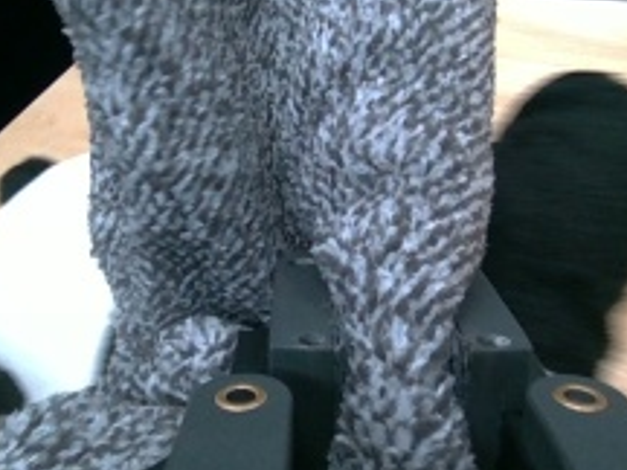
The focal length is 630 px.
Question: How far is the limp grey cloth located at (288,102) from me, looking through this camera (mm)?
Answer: about 95 millimetres

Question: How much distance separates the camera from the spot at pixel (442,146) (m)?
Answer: about 0.083 metres

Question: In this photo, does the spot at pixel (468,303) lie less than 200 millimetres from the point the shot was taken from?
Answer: yep

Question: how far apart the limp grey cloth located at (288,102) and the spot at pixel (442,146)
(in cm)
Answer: about 2.5 centimetres

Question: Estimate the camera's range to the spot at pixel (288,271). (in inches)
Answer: about 3.7 inches

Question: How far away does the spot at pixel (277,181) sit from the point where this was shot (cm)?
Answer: about 10.1 centimetres

